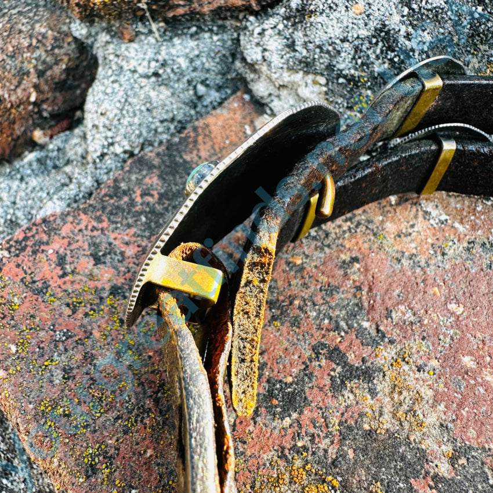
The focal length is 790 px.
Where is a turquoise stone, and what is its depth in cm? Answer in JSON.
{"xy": [198, 176], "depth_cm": 20.6}
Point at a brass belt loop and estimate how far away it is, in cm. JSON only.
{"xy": [319, 205], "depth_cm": 22.4}
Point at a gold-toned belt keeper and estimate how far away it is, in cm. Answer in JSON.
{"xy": [184, 276], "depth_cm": 19.3}
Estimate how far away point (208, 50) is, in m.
0.279
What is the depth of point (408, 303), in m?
0.235
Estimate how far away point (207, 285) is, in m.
0.193
